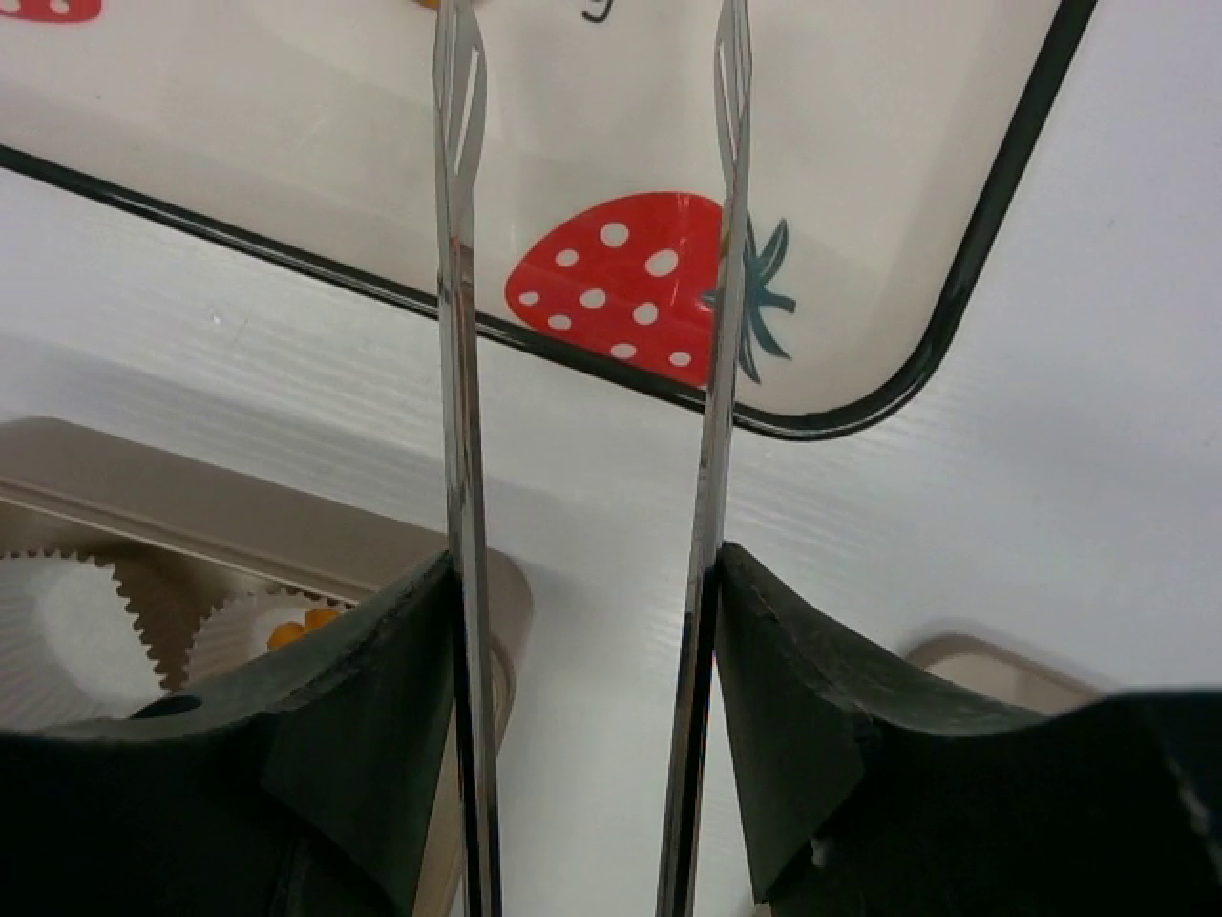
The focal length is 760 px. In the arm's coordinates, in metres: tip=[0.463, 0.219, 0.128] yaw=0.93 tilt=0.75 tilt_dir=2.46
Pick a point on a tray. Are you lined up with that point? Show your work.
Tray: pixel (226, 533)
Spot straight below the gripper: (587, 489)
Gap right in the picture ≈ -0.095 m
Gap up in the picture ≈ -0.003 m
Picture right, in the arm's axes = (cos(yaw), sin(yaw)) = (cos(0.93), sin(0.93)) = (0.598, 0.802)
Picture up, in the arm's axes = (-sin(yaw), cos(yaw)) = (-0.802, 0.598)
Move = gap right × picture right + gap up × picture up = -0.095 × (0.598, 0.802) + (-0.003) × (-0.802, 0.598) = (-0.054, -0.078) m
Goal = tip + move = (0.463, 0.219) + (-0.054, -0.078) = (0.409, 0.141) m
Length of the move = √((-0.054)² + (-0.078)²) = 0.095 m
Lined up (within 0.02 m)? 0.095 ≥ 0.02, so no
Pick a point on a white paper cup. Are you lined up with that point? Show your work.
White paper cup: pixel (73, 658)
Spot straight below the gripper: (587, 489)
Gap right in the picture ≈ -0.166 m
Gap up in the picture ≈ -0.052 m
Picture right, in the arm's axes = (cos(yaw), sin(yaw)) = (cos(0.93), sin(0.93)) = (0.598, 0.802)
Picture up, in the arm's axes = (-sin(yaw), cos(yaw)) = (-0.802, 0.598)
Move = gap right × picture right + gap up × picture up = -0.166 × (0.598, 0.802) + (-0.052) × (-0.802, 0.598) = (-0.058, -0.164) m
Goal = tip + move = (0.463, 0.219) + (-0.058, -0.164) = (0.405, 0.055) m
Length of the move = √((-0.058)² + (-0.164)²) = 0.174 m
Lined up (within 0.02 m)? 0.174 ≥ 0.02, so no
